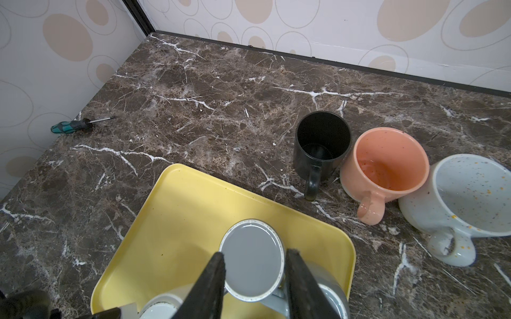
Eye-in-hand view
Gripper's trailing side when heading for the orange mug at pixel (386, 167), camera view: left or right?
left

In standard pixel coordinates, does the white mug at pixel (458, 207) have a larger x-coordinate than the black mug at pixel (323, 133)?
yes

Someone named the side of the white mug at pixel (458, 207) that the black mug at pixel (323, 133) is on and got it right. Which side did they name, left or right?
left

